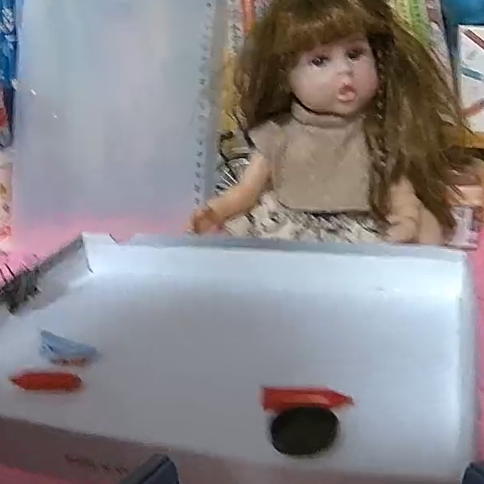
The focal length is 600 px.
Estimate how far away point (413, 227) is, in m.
0.42
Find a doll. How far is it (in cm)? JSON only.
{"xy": [348, 109], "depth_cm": 42.0}
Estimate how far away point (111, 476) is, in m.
0.24
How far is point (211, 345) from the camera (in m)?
0.35
